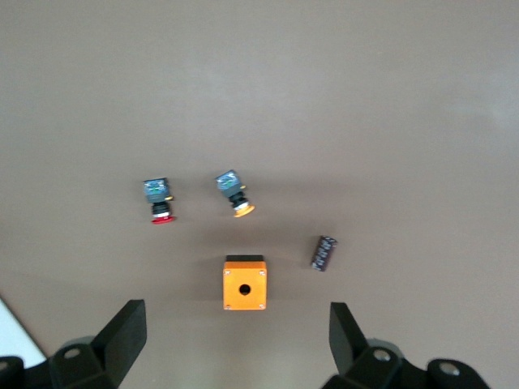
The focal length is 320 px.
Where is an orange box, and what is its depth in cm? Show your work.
Pixel: (244, 275)
Endpoints: (245, 255), (245, 309)
Span in pixels = 309 - 255 = 54 px
Real span ≈ 9.6 cm
Distance = focal length · real span / span in pixels = 320 · 9.6 / 54 = 56.9 cm
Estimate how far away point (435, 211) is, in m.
0.597
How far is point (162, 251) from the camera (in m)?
0.584
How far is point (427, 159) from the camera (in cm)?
57.5
